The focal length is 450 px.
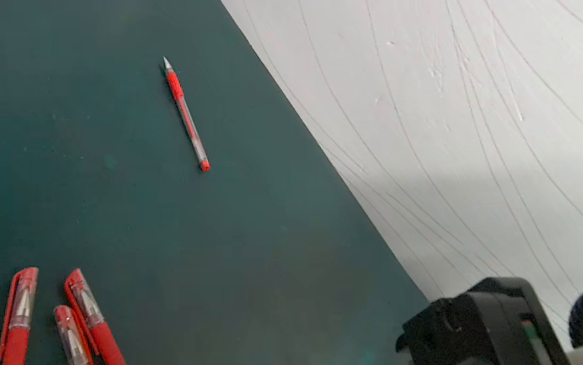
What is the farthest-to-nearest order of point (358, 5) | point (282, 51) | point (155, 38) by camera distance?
point (282, 51) → point (358, 5) → point (155, 38)

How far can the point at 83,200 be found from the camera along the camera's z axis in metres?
0.305

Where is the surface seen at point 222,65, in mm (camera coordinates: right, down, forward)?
(-93, -142, 577)

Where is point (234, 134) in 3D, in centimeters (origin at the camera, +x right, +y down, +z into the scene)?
(-6.8, -5.2, 50.7)

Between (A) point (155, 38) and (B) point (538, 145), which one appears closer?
(A) point (155, 38)

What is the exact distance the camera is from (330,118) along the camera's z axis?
70.9 cm

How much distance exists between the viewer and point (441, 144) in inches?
25.53

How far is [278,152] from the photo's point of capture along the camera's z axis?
559mm

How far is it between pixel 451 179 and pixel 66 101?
0.507 metres

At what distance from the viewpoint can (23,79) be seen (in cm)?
32.0

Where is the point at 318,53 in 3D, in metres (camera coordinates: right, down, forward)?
(0.036, -0.186, 0.700)

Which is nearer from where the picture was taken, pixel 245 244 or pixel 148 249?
pixel 148 249

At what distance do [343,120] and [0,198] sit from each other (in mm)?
522

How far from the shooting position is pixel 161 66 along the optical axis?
46.9 cm

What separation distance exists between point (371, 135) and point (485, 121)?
0.149 m

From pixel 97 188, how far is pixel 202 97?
205 millimetres

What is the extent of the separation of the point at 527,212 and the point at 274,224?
0.352 meters

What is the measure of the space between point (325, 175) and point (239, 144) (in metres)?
0.162

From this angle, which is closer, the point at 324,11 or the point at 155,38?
the point at 155,38

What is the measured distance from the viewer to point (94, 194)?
0.314m

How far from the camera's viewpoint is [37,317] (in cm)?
24.0

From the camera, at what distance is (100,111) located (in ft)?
1.194

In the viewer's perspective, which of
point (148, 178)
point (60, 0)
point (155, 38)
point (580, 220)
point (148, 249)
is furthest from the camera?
point (580, 220)
